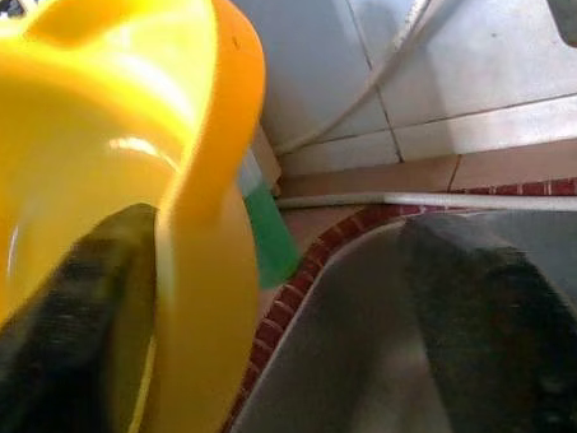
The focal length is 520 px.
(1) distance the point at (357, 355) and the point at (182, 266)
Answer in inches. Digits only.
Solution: 16.2
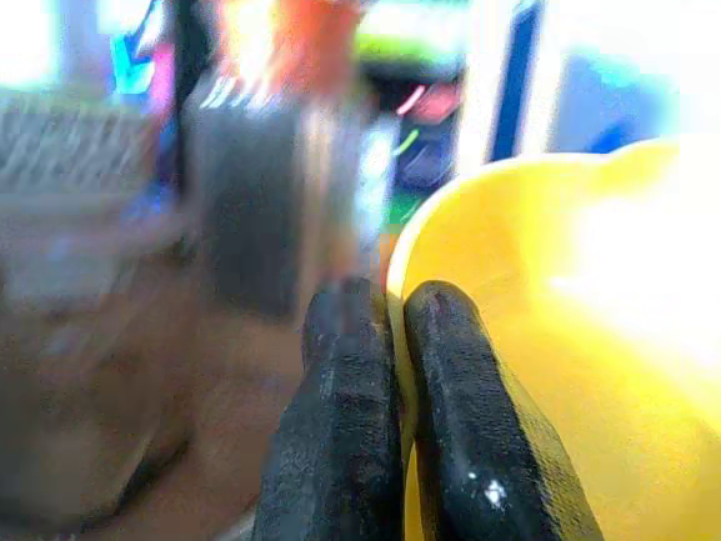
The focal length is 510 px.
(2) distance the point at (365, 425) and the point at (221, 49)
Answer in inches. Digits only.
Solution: 8.6
